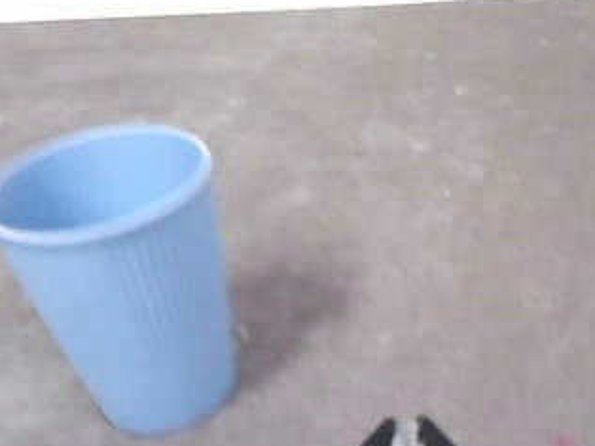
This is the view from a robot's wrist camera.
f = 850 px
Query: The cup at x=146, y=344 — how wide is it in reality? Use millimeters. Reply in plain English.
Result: From the image, the width of the cup at x=146, y=344 is estimated at 68 millimeters.
